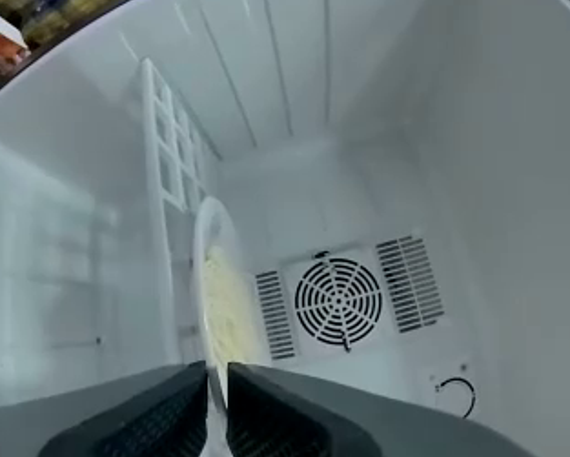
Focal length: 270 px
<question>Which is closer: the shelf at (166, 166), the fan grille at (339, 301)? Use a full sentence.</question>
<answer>The nearer to the camera, of the shelf at (166, 166) and the fan grille at (339, 301), is the shelf.</answer>
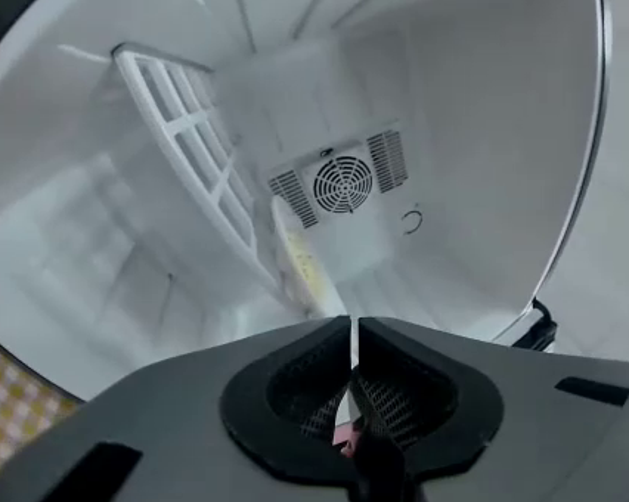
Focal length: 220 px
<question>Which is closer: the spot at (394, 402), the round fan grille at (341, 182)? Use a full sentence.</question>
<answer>The nearer to the camera, of the spot at (394, 402) and the round fan grille at (341, 182), is the spot at (394, 402).</answer>
